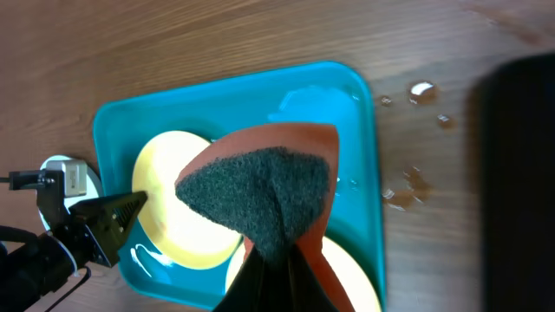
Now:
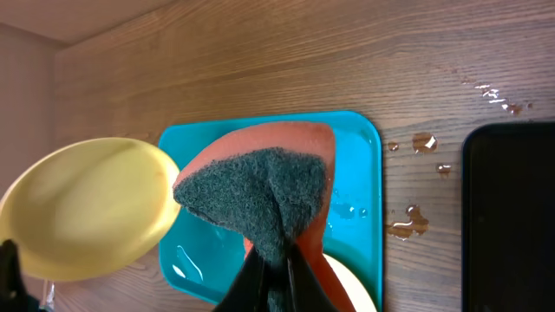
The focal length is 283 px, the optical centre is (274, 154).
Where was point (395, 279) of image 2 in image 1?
[395, 254]
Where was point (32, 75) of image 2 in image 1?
out of view
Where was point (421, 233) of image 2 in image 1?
[423, 200]
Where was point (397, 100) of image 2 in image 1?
[386, 43]
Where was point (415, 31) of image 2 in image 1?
out of view
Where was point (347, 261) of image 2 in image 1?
[339, 237]
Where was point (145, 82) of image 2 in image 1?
[63, 51]
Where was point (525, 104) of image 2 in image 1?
[545, 32]
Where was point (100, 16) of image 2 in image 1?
out of view
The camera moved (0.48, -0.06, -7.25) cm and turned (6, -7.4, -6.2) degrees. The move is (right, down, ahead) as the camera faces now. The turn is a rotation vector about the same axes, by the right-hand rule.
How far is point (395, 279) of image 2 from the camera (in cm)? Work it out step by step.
Match in image 1: (395, 254)
Lens distortion: small
Corrected for the turn = (395, 254) rotated by (-6, 7.4, 6.2) degrees = (433, 313)
Shift in x = 433 - 395 = 38 px
Pixels from centre = 433 - 274 = 159 px
Depth = (focal length · move right - pixels from centre · move ahead) / shift = (283 · 0.48 - 159 · (-7.25)) / 38 = (135.84 - (-1152.75)) / 38 = 1288.59 / 38 = 33.9 cm
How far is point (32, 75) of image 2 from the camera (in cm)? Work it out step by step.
Match in image 1: out of view, so can't triangulate
Estimated depth ≈ 80.1 cm
